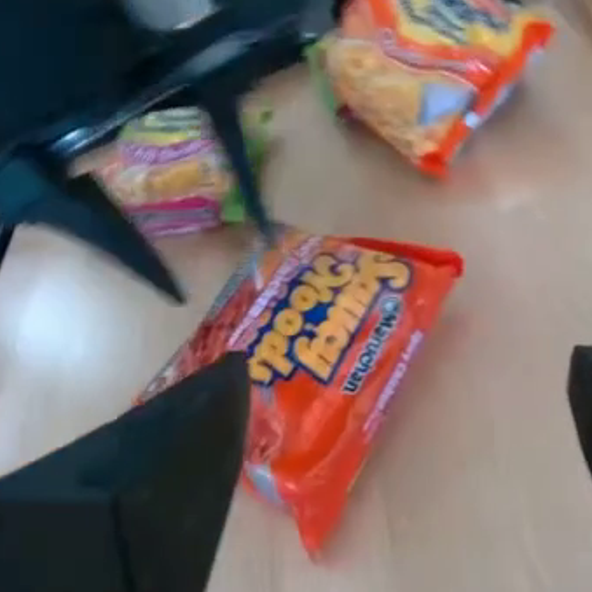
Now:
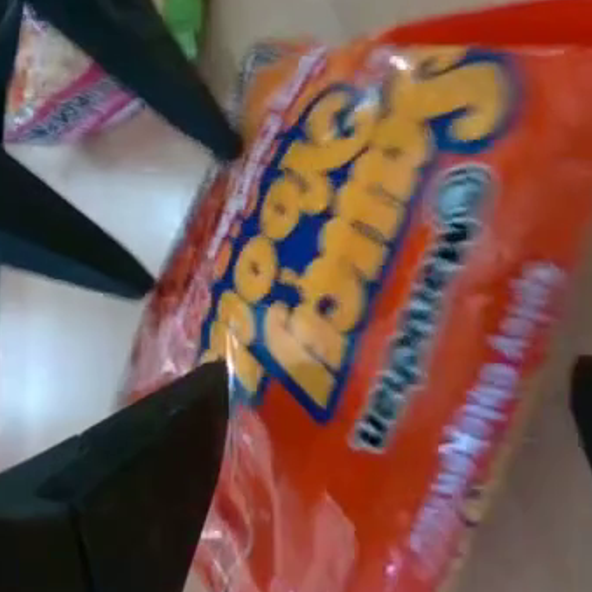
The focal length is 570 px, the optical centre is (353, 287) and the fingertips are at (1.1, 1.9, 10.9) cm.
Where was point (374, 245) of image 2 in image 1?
[354, 318]
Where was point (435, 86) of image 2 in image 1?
[381, 266]
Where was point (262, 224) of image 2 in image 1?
[292, 303]
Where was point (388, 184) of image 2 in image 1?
[360, 297]
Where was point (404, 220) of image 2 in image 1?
[367, 311]
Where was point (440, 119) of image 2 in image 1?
[384, 278]
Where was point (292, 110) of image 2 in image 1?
[305, 258]
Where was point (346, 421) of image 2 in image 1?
[338, 383]
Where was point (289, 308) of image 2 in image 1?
[309, 339]
